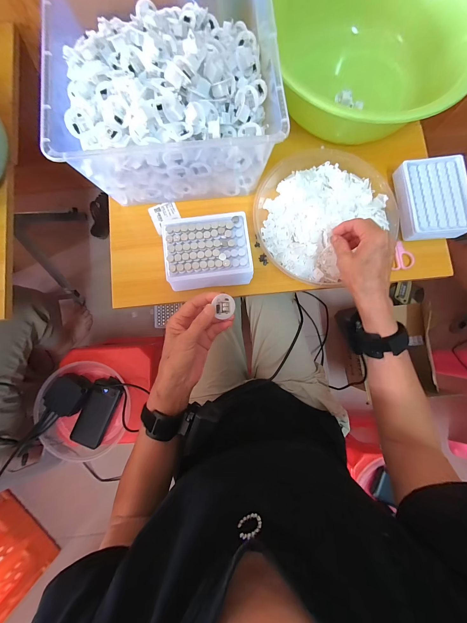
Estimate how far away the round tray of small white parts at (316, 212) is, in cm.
40.5
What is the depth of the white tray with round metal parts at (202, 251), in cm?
38.3
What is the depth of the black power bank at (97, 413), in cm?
58.9
